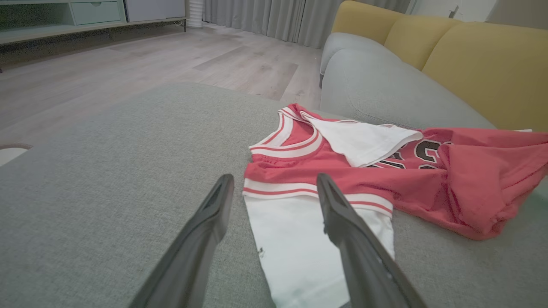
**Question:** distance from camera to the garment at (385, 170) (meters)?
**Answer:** 0.224

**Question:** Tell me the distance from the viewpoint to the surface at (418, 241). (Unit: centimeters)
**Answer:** 19.6

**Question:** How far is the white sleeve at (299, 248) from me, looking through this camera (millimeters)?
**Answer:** 173

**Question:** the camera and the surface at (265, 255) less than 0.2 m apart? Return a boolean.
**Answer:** True

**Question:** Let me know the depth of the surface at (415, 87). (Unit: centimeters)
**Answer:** 74.4

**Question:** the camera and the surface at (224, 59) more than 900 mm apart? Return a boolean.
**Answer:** True

